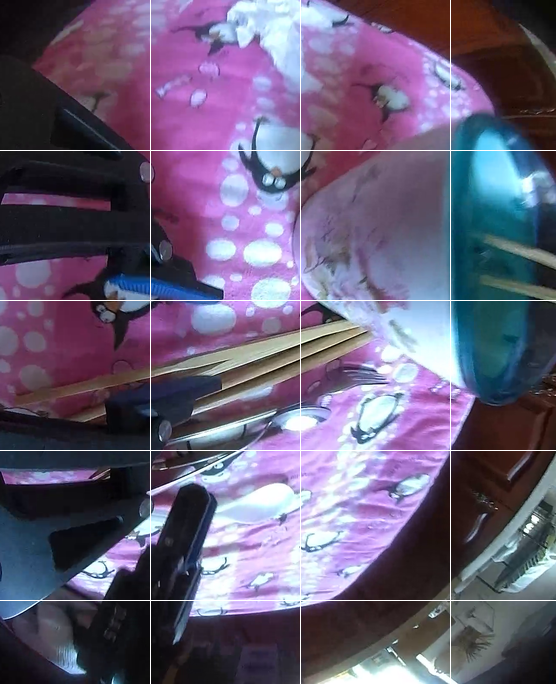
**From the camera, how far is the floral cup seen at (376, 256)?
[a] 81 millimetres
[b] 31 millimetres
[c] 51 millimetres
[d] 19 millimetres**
[a] 81 millimetres

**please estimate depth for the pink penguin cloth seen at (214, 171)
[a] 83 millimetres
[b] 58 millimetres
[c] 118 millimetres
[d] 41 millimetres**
[c] 118 millimetres

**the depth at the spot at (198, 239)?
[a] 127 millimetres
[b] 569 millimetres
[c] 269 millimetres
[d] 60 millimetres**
[a] 127 millimetres

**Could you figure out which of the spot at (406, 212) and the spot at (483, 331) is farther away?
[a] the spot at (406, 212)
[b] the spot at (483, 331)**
[b] the spot at (483, 331)

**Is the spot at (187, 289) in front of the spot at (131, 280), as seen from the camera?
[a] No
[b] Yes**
[a] No

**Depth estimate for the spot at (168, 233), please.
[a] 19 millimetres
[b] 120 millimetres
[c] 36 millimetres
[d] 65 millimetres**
[b] 120 millimetres

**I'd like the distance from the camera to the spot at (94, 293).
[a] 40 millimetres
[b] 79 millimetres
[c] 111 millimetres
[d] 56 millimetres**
[c] 111 millimetres

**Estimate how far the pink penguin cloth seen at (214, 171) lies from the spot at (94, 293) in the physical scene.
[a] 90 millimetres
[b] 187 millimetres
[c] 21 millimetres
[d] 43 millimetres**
[a] 90 millimetres

